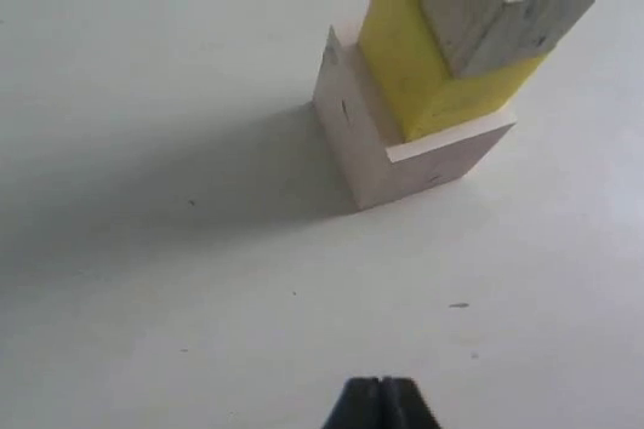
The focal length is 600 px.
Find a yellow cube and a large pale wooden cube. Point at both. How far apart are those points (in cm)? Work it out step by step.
Yellow cube: pixel (428, 99), depth ≈ 27.3 cm
Large pale wooden cube: pixel (386, 169), depth ≈ 31.7 cm
Difference in the image plane ≈ 3.1 cm
Depth difference = 31.7 - 27.3 = 4.4 cm
Total distance = √(difference in the image plane² + depth difference²) = √(3.1² + 4.4²) = 5.4 cm
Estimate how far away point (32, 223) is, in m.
0.331
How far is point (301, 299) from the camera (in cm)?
35.6
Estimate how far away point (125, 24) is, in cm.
37.5
